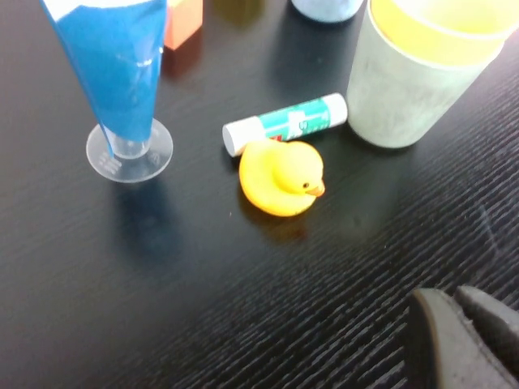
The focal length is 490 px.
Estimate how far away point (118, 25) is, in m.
0.195
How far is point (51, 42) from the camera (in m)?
0.348
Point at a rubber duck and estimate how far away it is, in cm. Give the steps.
Position in the image: (280, 173)
Endpoints: (281, 142), (281, 215)
Size in pixels = 215 − 142 = 73 px
Physical size ≈ 4.4 cm
Depth = focal length × physical size ÷ size in pixels = 490 × 4.4 ÷ 73 = 29.5 cm
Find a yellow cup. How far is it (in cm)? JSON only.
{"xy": [449, 32], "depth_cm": 23.4}
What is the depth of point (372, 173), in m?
0.323
